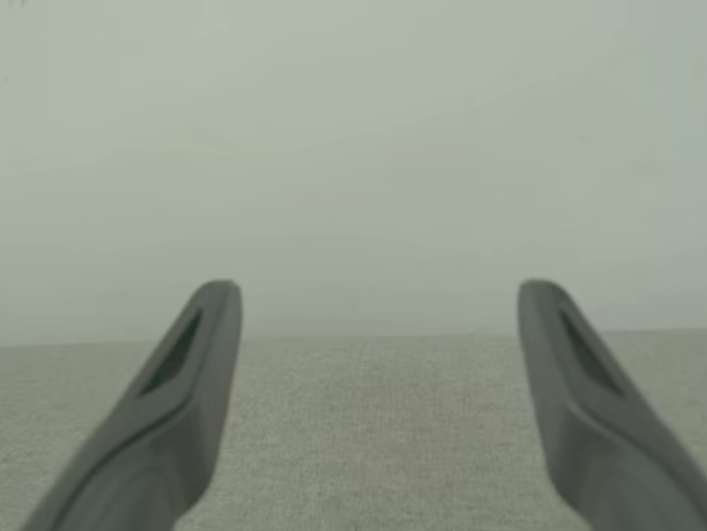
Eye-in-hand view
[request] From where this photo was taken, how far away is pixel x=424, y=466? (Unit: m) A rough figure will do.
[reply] Around 0.34 m.
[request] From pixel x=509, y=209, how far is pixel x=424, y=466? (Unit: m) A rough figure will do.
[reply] Around 0.33 m.
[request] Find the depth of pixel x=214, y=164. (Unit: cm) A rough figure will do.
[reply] Around 64 cm.
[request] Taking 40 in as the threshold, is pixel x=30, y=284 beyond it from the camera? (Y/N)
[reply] N.
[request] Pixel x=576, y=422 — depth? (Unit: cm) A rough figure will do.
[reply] Around 8 cm.
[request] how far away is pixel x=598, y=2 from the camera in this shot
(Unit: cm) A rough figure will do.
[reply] Around 55 cm.
